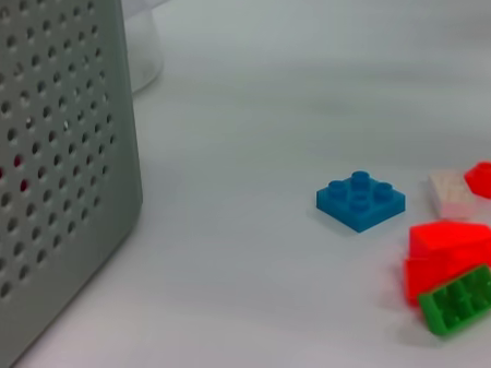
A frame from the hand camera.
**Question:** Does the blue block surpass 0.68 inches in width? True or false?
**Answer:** True.

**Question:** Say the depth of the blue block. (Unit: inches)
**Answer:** 12.7

